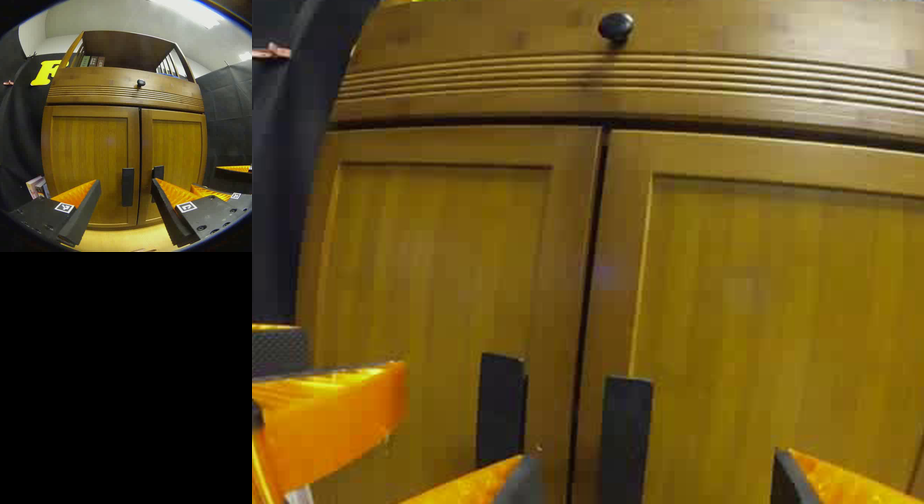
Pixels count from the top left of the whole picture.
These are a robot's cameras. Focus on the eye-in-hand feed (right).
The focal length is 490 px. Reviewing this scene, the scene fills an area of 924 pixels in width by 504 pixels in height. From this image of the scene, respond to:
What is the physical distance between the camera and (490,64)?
1.233 ft

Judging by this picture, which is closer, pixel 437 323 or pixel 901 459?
pixel 901 459

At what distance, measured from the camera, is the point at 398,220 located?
381 mm

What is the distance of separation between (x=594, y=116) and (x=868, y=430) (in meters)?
0.325

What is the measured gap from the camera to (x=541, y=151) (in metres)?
0.353

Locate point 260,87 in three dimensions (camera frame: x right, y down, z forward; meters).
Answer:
(-0.794, -0.422, 0.888)

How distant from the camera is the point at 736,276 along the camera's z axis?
305 mm

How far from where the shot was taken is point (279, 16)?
2.891ft

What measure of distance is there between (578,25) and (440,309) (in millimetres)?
281

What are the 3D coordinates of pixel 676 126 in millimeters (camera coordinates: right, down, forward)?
(63, -104, 334)

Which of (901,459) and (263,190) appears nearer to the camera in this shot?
(901,459)

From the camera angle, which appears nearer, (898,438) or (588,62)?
(898,438)

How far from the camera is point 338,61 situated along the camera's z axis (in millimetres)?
953

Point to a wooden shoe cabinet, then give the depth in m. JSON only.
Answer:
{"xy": [664, 65], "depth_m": 0.335}

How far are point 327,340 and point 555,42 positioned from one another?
353mm

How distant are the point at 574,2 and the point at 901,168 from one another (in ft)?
1.004

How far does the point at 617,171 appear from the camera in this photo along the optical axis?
33.3cm

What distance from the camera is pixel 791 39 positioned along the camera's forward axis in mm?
312
